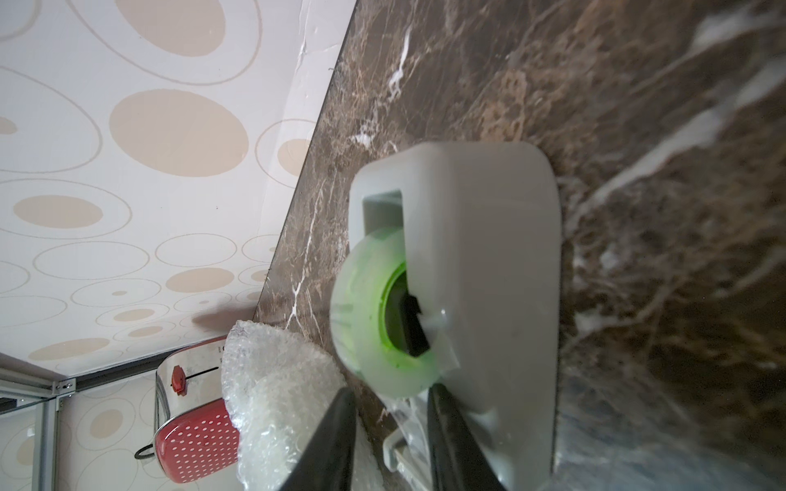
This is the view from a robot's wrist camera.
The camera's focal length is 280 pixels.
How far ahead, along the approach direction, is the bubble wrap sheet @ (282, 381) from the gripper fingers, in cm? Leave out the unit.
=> 7.2
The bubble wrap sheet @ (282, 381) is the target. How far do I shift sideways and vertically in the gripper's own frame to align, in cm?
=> 8.0 left / 8.3 down
